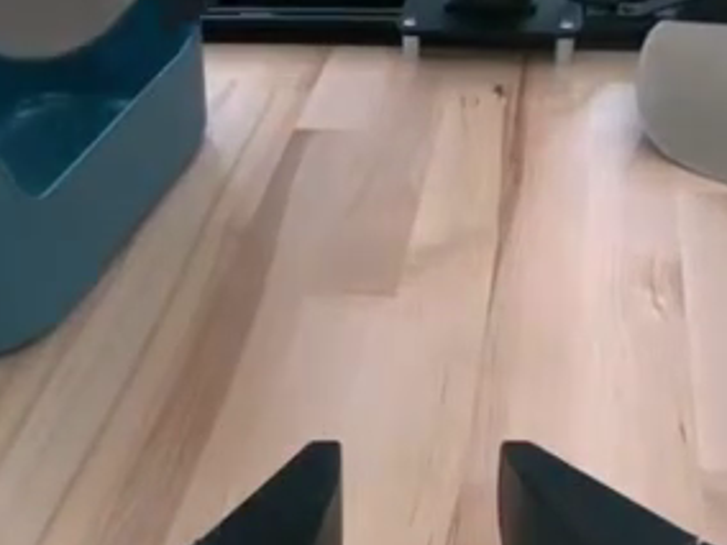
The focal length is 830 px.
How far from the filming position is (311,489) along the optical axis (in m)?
0.088

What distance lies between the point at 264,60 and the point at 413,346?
0.315 m

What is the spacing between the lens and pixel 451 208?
0.466 metres

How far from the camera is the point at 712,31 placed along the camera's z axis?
539 millimetres

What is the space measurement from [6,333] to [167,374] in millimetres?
81

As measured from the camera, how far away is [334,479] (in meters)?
0.093

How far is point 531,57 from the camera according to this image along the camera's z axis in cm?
59.3

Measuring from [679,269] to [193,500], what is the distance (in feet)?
0.852

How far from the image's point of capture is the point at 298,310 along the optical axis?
0.411 metres

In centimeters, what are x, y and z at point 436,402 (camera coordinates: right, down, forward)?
(3.1, 5.7, 35.9)

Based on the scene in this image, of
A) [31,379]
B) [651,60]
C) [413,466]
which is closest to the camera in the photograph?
[413,466]

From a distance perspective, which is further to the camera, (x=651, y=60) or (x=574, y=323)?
(x=651, y=60)

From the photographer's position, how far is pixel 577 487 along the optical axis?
87 millimetres

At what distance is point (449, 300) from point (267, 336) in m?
0.090

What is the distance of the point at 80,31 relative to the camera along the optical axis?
42.8cm

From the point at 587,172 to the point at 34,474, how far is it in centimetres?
33.4

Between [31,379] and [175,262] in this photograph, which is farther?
[175,262]

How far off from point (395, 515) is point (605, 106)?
1.084 feet

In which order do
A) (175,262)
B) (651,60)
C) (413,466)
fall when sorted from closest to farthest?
(413,466)
(175,262)
(651,60)

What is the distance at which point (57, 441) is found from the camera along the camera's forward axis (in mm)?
356

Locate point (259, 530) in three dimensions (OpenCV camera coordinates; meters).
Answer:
(-0.010, 0.025, 0.077)

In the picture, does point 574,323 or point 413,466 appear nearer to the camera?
point 413,466

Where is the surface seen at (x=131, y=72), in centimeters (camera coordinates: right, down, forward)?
(-15.8, -13.4, 57.1)
